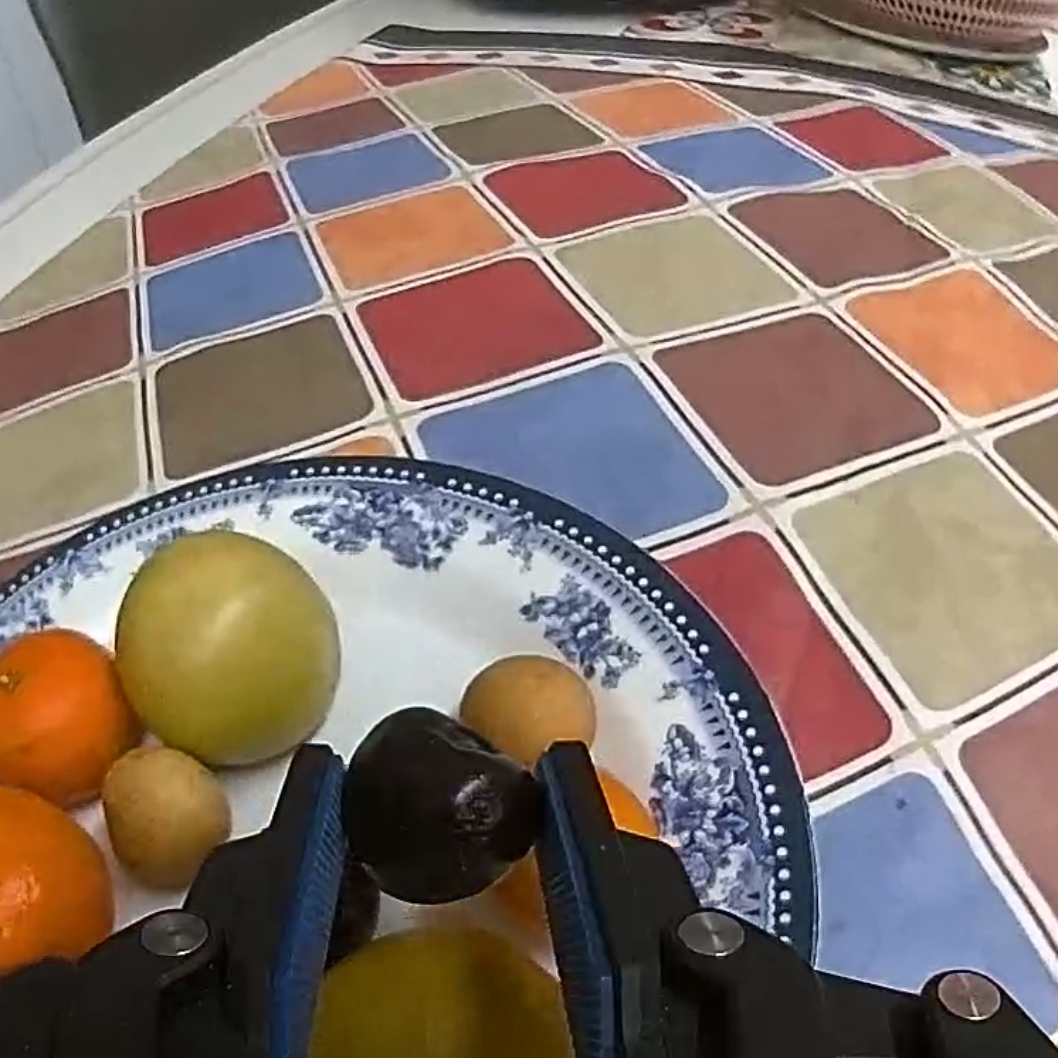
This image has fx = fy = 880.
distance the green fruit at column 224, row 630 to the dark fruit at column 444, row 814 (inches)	2.8
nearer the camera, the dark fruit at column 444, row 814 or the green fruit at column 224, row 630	dark fruit
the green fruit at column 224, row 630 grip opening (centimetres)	4.8
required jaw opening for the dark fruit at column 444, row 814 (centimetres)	2.6
